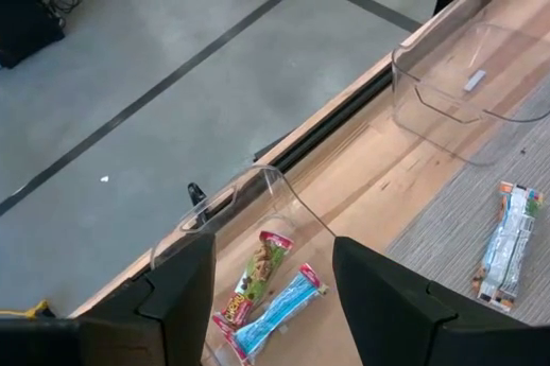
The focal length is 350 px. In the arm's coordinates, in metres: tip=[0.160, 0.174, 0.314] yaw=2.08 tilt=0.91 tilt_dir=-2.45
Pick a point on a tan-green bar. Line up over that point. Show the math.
Tan-green bar: pixel (253, 279)
Going straight down, the gripper lands at: (326, 356)
Gap right in the image ≈ -0.078 m
Gap up in the image ≈ 0.087 m
Image right, in the arm's axes = (cos(yaw), sin(yaw)) = (cos(2.08), sin(2.08)) = (-0.487, 0.873)
Image up, in the arm's axes = (-sin(yaw), cos(yaw)) = (-0.873, -0.487)
Move = gap right × image right + gap up × image up = -0.078 × (-0.487, 0.873) + 0.087 × (-0.873, -0.487) = (-0.038, -0.110) m
New position = tip + move = (0.160, 0.174) + (-0.038, -0.110) = (0.122, 0.064) m
Length of the move = √((-0.038)² + (-0.110)²) = 0.116 m
Lined up before the move (within 0.02 m)? 0.116 ≥ 0.02, so no
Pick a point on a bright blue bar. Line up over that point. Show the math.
Bright blue bar: pixel (274, 310)
Going straight down, the gripper lands at: (326, 356)
Gap right in the image ≈ -0.052 m
Gap up in the image ≈ 0.048 m
Image right, in the arm's axes = (cos(yaw), sin(yaw)) = (cos(2.08), sin(2.08)) = (-0.487, 0.873)
Image up, in the arm's axes = (-sin(yaw), cos(yaw)) = (-0.873, -0.487)
Move = gap right × image right + gap up × image up = -0.052 × (-0.487, 0.873) + 0.048 × (-0.873, -0.487) = (-0.017, -0.069) m
New position = tip + move = (0.160, 0.174) + (-0.017, -0.069) = (0.143, 0.105) m
Length of the move = √((-0.017)² + (-0.069)²) = 0.071 m
Lined up before the move (within 0.02 m)? 0.071 ≥ 0.02, so no
